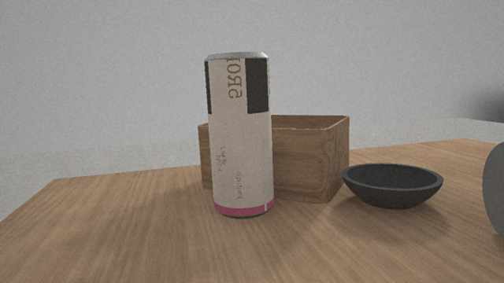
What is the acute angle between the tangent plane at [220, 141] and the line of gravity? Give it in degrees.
0
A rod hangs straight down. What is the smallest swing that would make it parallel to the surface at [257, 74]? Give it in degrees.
0
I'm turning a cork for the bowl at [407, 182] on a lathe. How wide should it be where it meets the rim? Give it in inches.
3.0
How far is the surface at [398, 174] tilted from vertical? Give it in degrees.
33
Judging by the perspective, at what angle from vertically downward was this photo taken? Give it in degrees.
79
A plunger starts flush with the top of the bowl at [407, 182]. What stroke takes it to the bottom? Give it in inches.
0.7
